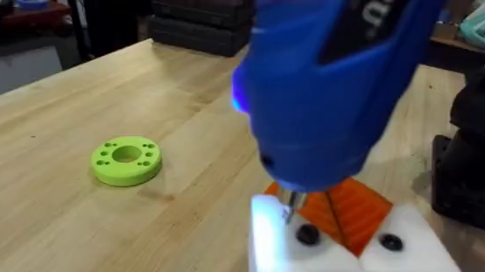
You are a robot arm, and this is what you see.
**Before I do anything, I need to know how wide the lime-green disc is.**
roughly 0.087 metres

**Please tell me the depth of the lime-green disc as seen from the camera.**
That's 0.441 metres.

